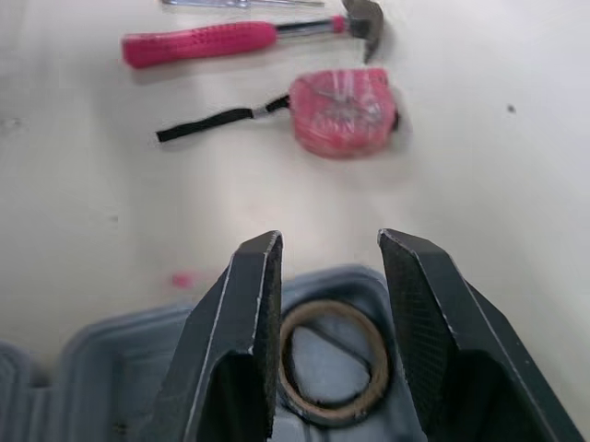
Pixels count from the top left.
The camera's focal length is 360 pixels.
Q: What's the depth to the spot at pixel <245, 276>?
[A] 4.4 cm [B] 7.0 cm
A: [B]
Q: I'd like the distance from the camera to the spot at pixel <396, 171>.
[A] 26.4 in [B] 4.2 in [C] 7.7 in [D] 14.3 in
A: [C]
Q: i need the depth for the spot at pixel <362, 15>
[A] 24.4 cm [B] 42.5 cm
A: [A]
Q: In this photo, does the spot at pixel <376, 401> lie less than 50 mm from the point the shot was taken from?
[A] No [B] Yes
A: [A]
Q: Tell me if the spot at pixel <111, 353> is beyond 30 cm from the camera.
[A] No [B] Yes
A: [A]
